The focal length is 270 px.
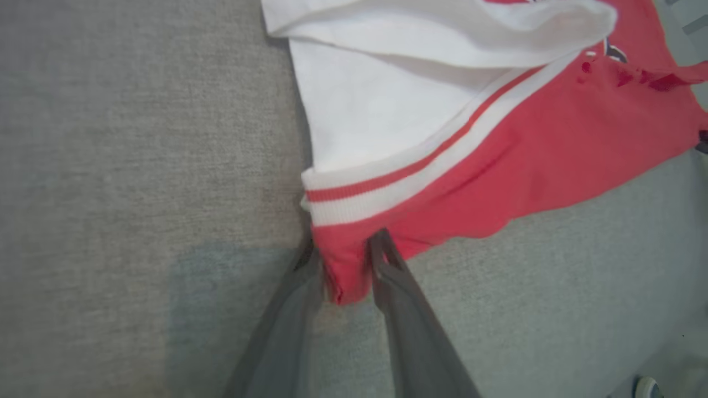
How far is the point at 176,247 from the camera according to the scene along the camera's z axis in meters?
0.079

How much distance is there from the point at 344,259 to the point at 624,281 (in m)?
0.217

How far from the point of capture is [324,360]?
9.4 cm

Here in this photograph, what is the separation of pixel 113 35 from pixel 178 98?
27 millimetres

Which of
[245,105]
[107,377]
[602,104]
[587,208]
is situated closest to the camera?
[107,377]

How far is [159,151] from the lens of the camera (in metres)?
0.080

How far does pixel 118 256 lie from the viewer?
7.3 cm

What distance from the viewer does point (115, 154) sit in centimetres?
7.6

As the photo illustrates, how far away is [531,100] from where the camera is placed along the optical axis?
0.415 ft

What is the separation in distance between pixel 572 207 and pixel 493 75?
0.345ft

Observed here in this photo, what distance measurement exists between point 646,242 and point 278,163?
0.920 feet

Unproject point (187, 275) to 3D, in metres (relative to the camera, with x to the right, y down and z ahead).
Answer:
(-0.050, 0.019, 0.079)

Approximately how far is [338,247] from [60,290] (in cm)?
7.5

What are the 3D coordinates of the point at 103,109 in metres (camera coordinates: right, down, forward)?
(-0.074, -0.030, 0.076)

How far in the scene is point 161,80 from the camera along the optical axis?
0.083 meters

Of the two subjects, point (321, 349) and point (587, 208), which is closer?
point (321, 349)

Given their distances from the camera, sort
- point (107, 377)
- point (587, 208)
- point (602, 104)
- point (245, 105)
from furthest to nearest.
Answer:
1. point (587, 208)
2. point (602, 104)
3. point (245, 105)
4. point (107, 377)

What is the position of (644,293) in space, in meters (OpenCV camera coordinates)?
(0.218, 0.062, 0.193)

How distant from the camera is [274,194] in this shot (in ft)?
0.304

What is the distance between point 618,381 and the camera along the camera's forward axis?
0.561 feet

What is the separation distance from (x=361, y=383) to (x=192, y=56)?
12.9cm

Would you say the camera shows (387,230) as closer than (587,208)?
Yes
